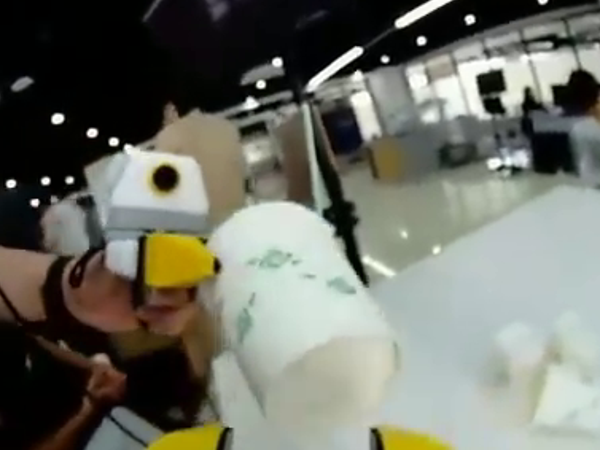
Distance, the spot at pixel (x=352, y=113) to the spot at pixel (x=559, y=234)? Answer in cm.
538.0 cm
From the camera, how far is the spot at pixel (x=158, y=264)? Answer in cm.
15.6 cm
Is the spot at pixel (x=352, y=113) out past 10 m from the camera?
nope
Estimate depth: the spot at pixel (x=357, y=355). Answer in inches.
3.8 in
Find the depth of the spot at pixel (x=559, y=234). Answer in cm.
62.1 cm
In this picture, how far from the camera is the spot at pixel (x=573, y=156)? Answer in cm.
317.1 cm
